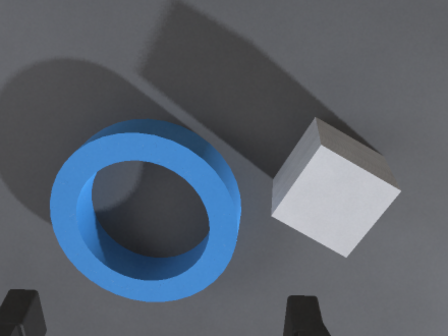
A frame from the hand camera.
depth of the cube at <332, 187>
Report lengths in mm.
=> 227 millimetres
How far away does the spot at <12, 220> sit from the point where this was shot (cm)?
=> 30.7 centimetres
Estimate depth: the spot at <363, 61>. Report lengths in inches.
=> 9.6 inches
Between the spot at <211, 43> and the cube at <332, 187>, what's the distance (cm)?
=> 9.6 centimetres
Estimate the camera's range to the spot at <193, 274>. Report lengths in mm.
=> 278 millimetres
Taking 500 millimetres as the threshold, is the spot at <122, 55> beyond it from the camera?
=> no
